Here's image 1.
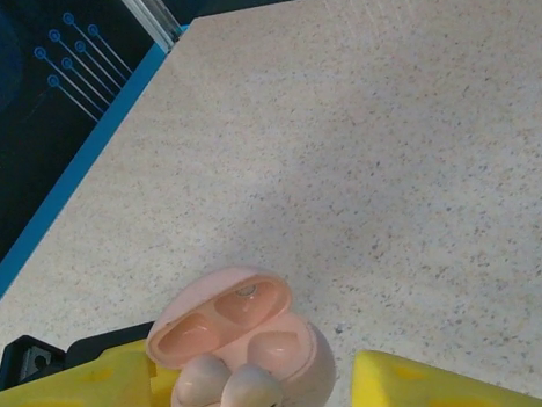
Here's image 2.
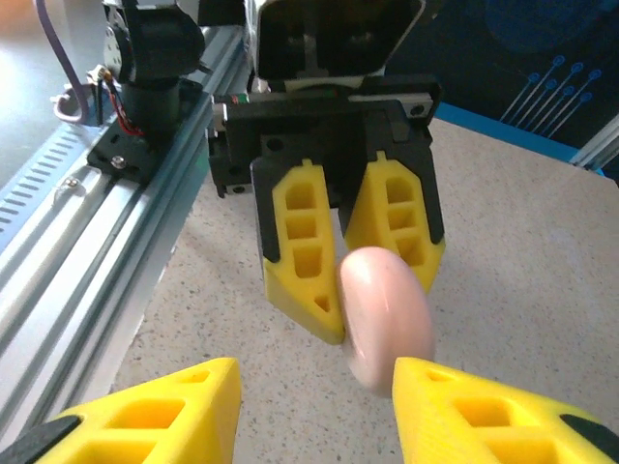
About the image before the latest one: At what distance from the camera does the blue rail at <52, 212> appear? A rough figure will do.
~66 cm.

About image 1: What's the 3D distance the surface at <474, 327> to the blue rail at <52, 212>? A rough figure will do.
~59 cm.

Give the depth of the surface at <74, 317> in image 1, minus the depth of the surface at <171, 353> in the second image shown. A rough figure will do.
17 cm.

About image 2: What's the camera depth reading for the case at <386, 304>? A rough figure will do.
~11 cm.

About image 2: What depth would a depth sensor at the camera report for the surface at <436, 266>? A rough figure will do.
~14 cm.

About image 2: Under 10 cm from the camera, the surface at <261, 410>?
No.

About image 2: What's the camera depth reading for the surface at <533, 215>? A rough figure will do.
~58 cm.

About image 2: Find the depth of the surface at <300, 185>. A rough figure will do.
~14 cm.

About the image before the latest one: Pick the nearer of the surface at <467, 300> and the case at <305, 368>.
The case at <305, 368>.

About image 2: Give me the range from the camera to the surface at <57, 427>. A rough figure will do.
~6 cm.

